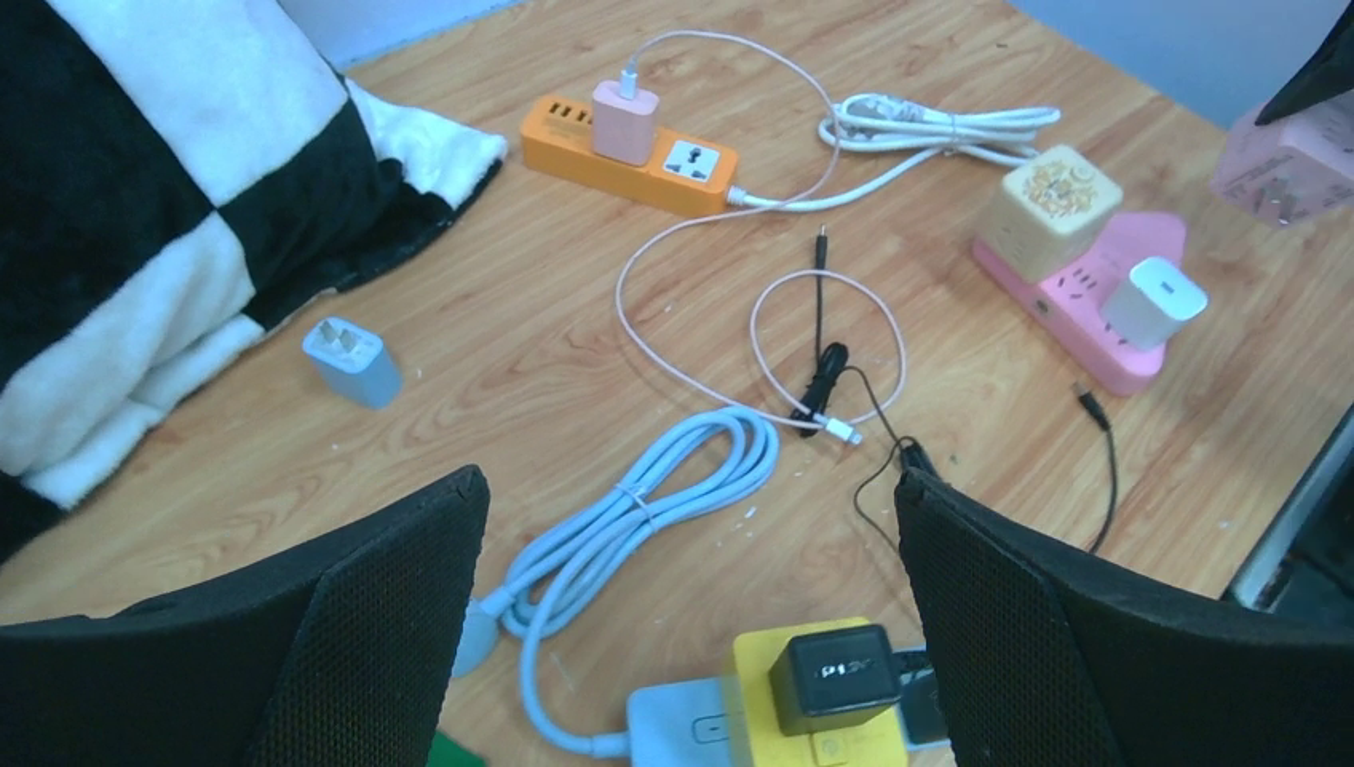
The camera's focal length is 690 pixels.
Question: Locate the small light-blue plug in 3D relative to the camera. Output x, y, z in mm, where the axes are x right, y down, z forward.
Answer: (-184, -14, 377)

Question: With the camera at the origin and axes x right, y down, z forward, what are the coordinates of the orange power strip in mm?
Answer: (10, -162, 494)

